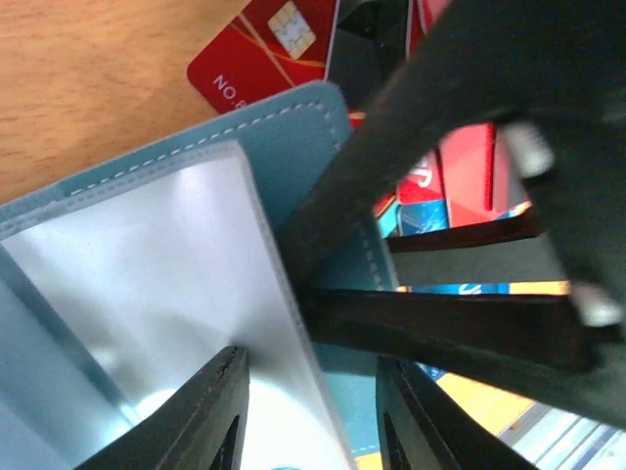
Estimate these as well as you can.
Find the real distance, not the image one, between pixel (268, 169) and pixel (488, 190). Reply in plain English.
It's about 4 in.
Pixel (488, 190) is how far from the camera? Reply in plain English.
It's 5 in away.
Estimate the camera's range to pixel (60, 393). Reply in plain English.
3 in, roughly.
